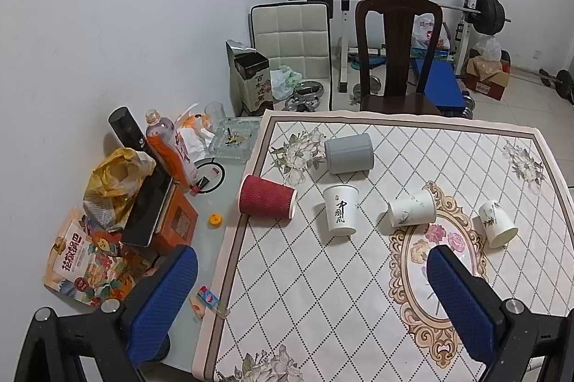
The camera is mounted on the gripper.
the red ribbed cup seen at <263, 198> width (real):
7.3 cm
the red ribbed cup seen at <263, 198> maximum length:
11.4 cm
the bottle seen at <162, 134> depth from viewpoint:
53.9 cm
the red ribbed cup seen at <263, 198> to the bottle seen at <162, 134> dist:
26.0 cm
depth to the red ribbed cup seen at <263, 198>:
55.6 cm
